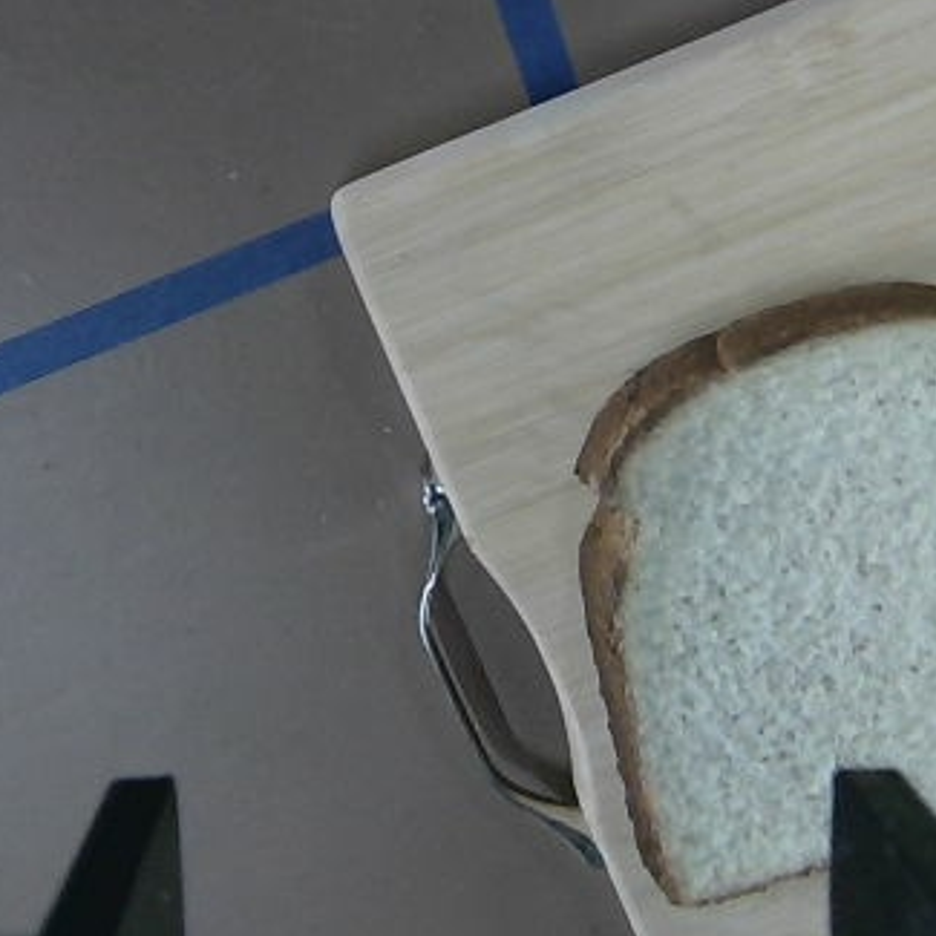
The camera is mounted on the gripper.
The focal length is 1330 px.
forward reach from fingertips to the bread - 11.4 centimetres
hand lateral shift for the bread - right 7.6 centimetres
